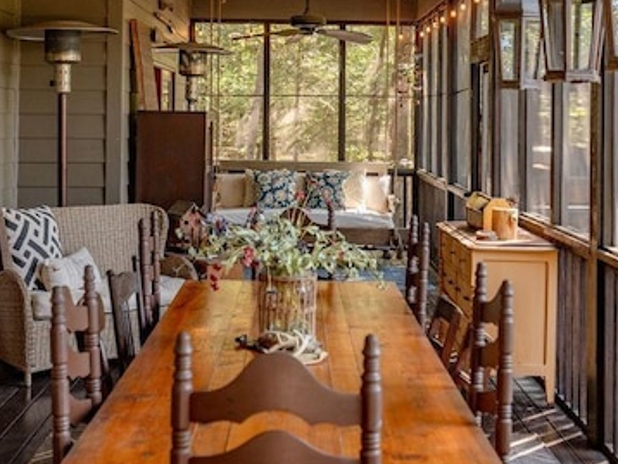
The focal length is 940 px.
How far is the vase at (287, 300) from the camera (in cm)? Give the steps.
Edge pixels: (310, 271), (310, 335)
Actual span ≈ 21.2 cm
Apparent span = 335 - 271 = 64 px
Distance from the camera = focal length * actual span / apparent span = 940 * 21.2 / 64 = 311.4 cm
